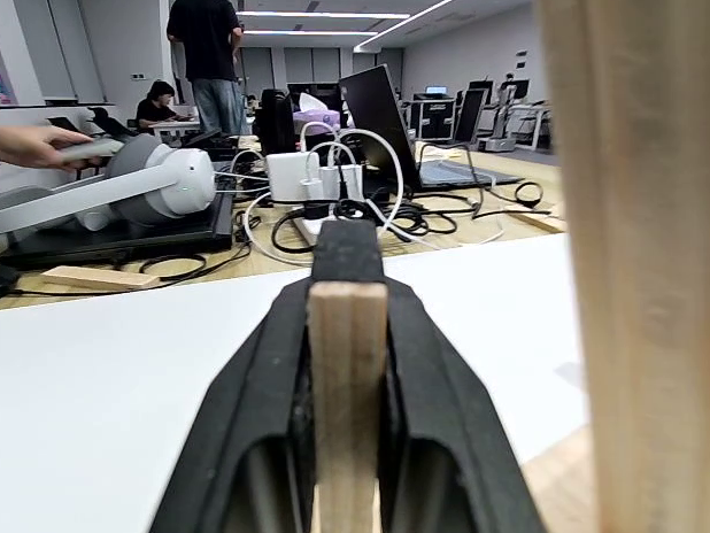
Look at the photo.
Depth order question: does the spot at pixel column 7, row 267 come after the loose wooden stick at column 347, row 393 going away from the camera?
Yes
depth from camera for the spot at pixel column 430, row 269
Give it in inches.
Roughly 14.2 inches.
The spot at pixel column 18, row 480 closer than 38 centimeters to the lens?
Yes
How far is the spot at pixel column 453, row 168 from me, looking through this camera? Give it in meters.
Approximately 0.882 meters.
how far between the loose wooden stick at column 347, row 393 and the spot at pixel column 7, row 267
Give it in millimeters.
About 458 millimeters apart.
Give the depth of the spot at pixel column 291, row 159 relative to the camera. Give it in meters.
Somewhere near 0.489 meters.
